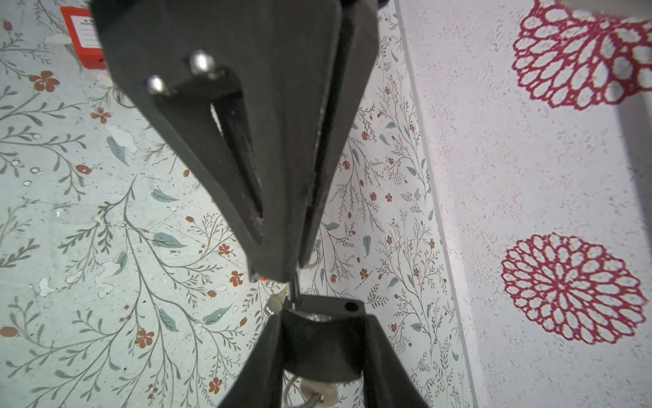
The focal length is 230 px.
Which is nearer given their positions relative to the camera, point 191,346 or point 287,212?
point 287,212

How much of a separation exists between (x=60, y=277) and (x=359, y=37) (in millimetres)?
299

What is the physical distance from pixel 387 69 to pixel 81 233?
0.537 meters

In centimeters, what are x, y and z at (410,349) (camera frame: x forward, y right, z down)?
(40.8, 15.6, 25.4)

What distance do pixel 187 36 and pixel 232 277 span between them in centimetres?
26.8

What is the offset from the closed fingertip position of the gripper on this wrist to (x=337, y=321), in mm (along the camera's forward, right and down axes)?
(-13, 6, -9)

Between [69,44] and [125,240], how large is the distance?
7.52 inches

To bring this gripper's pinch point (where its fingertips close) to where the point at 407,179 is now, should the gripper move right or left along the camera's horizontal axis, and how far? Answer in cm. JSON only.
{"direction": "right", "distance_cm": 17.4}

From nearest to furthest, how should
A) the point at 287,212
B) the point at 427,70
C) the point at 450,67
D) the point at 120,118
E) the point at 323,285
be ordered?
the point at 287,212, the point at 120,118, the point at 323,285, the point at 450,67, the point at 427,70

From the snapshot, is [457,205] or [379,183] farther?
[457,205]

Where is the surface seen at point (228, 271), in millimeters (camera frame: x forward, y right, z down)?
(272, -114, 82)

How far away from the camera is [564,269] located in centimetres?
38.6

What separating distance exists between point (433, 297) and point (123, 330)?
0.484 metres

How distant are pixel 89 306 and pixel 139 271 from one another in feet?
0.138

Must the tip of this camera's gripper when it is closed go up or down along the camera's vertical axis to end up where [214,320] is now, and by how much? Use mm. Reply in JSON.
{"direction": "down", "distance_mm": 79}

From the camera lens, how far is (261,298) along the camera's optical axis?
0.288 metres

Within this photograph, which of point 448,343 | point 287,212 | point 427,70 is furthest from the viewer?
point 427,70

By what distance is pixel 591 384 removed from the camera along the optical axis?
373 millimetres

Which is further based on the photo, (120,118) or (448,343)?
(448,343)

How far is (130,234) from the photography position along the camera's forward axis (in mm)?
230

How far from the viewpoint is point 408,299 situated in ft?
1.391

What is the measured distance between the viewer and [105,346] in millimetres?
210

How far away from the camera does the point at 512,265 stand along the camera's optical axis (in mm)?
446

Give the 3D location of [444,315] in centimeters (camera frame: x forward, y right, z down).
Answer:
(46.9, 24.7, 22.7)

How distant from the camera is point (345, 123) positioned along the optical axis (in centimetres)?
7.2

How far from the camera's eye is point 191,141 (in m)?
0.070

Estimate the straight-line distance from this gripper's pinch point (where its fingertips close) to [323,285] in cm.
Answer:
25.2
